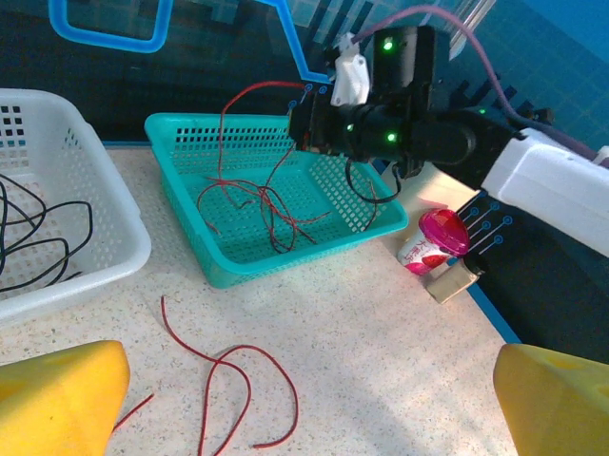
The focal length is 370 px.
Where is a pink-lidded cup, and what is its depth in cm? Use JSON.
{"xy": [441, 237], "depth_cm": 61.1}
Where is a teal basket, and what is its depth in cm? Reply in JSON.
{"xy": [326, 190], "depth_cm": 69.4}
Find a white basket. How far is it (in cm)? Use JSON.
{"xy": [53, 154], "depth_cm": 43.8}
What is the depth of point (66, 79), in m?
0.48
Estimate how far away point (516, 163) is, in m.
0.30
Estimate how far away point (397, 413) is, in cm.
48.5
